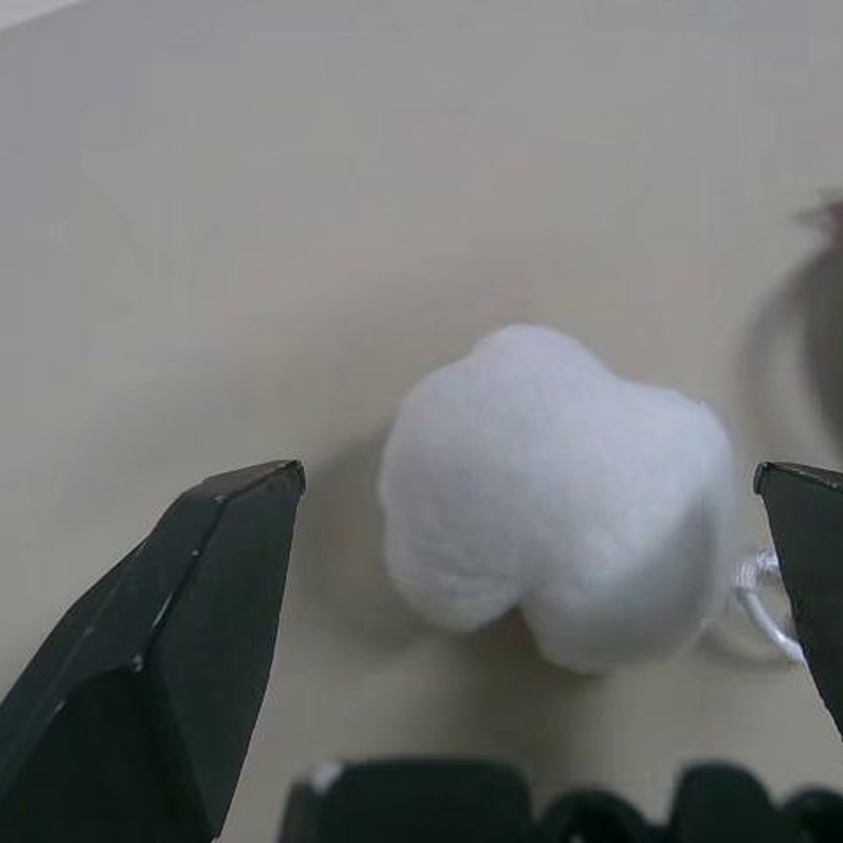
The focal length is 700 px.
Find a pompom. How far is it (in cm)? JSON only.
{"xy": [554, 494], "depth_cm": 10.2}
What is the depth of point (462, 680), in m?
0.122
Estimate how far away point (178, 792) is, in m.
0.064
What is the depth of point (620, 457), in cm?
10.3
